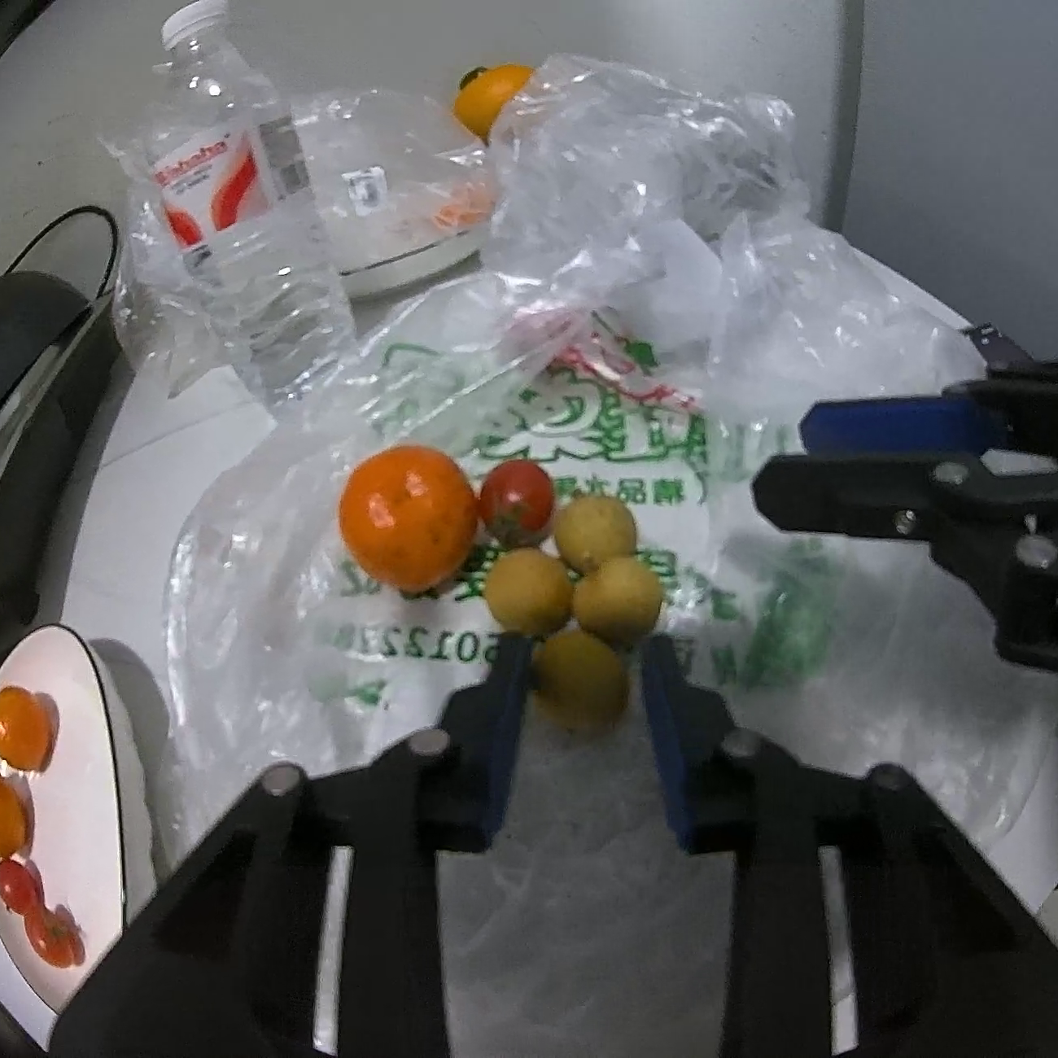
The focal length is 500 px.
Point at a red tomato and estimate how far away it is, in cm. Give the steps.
Pixel: (514, 504)
Endpoints: (478, 503), (553, 503)
Apparent size = 553 − 478 = 75 px
True size ≈ 2.4 cm
Depth = focal length × true size / apparent size = 500 × 2.4 / 75 = 16.0 cm
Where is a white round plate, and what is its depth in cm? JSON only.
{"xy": [424, 262], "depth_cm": 27.4}
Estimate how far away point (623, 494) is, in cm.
17.9
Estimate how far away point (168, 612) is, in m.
0.10
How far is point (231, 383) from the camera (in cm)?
26.0
